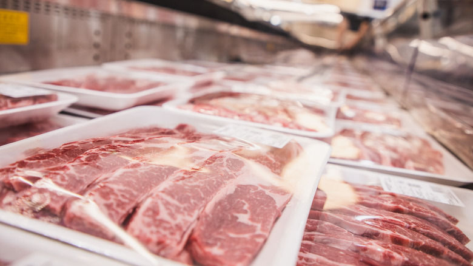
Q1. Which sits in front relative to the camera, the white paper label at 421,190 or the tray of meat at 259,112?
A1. the white paper label

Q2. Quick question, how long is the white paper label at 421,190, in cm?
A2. 8.5 centimetres

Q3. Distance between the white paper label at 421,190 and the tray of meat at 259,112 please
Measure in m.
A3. 0.200 metres

